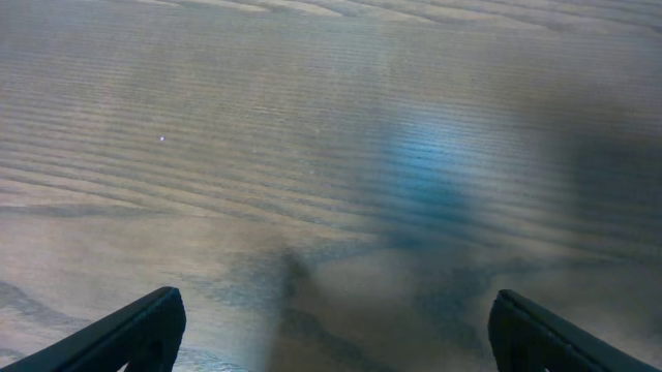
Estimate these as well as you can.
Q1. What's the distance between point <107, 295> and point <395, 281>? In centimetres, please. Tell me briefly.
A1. The distance separating point <107, 295> and point <395, 281> is roughly 15.3 centimetres.

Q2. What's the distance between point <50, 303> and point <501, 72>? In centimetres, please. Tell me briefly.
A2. The distance separating point <50, 303> and point <501, 72> is roughly 31.1 centimetres.

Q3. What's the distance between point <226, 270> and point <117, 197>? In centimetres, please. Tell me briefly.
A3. The distance separating point <226, 270> and point <117, 197> is roughly 8.5 centimetres.

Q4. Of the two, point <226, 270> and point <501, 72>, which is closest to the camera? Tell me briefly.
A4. From the camera's viewpoint, the closer of point <226, 270> and point <501, 72> is point <226, 270>.

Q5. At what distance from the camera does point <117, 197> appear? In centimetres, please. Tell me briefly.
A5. Point <117, 197> has a depth from the camera of 20.2 centimetres.

